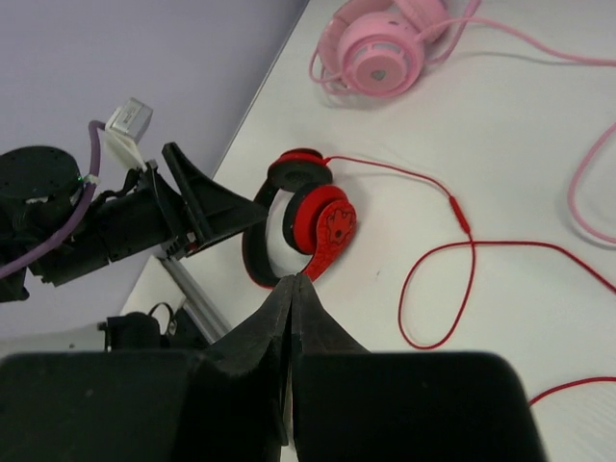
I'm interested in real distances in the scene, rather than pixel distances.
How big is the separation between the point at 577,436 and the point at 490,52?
385mm

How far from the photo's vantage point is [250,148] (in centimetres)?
67.9

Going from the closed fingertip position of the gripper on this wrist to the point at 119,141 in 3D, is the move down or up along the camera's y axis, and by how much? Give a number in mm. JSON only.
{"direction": "up", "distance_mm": 106}

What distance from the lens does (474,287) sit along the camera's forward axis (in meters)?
0.362

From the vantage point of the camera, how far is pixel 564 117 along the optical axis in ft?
1.161

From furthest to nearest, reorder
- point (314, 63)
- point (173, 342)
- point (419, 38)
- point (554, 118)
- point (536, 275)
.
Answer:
point (314, 63) → point (173, 342) → point (419, 38) → point (554, 118) → point (536, 275)

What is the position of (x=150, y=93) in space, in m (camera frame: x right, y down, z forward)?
(-0.284, -0.250, 0.674)

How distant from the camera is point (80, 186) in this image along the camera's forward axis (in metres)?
0.288

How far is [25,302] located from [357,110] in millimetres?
684

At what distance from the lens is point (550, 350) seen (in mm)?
307

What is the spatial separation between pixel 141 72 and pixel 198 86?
0.338 feet

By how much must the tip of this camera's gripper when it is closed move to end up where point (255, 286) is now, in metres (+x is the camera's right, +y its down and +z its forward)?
(-0.075, 0.058, 0.416)

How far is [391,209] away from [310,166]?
0.109m

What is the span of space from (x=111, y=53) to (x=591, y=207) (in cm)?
69.5

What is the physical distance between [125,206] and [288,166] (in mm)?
192

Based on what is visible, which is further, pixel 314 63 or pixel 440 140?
pixel 314 63

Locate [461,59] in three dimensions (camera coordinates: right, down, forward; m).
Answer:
(0.180, -0.208, 0.448)

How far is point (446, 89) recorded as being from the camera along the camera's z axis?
45.0cm

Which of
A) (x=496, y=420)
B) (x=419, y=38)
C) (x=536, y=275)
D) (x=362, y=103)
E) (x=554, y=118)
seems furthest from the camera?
(x=362, y=103)

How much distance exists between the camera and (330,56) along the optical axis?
22.05 inches

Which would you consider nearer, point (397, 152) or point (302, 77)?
point (397, 152)

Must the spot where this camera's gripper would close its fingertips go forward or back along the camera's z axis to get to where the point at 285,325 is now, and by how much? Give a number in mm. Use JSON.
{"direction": "back", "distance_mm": 56}

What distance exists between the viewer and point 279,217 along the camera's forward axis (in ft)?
1.884

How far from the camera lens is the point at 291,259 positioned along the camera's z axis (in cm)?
53.3

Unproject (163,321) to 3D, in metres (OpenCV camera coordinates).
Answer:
(-0.265, 0.159, 0.685)

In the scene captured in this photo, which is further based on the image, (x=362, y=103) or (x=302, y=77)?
(x=302, y=77)

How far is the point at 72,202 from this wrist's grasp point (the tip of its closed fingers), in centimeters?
22.7
